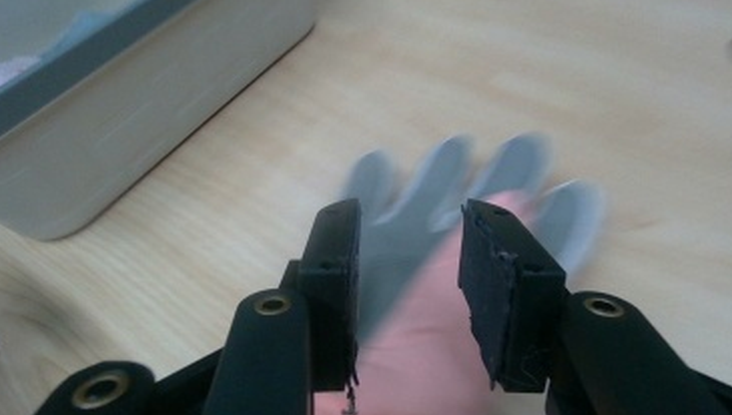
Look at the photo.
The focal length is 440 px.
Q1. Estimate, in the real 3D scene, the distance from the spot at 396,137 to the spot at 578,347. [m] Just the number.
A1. 0.210

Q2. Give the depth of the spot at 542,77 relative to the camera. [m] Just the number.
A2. 0.278

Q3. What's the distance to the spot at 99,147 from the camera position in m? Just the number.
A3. 0.231

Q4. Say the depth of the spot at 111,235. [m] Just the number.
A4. 0.245

